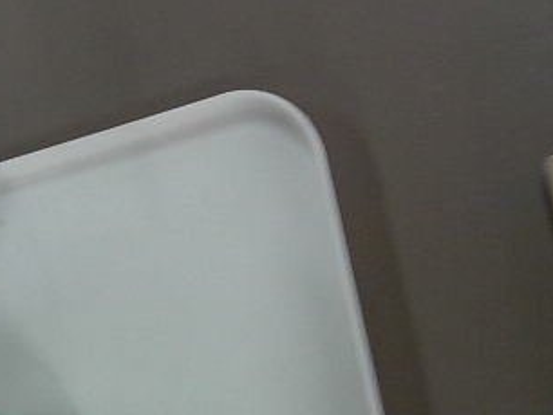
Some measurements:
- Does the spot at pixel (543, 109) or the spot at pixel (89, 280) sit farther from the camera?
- The spot at pixel (89, 280), I'd say.
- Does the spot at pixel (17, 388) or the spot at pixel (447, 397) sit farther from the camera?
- The spot at pixel (17, 388), I'd say.
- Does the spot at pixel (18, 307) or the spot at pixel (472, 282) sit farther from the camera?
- The spot at pixel (18, 307), I'd say.
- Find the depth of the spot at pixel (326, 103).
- Estimated at 0.336 metres.
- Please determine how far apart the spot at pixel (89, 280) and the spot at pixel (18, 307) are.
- Best guess: 0.038 metres.
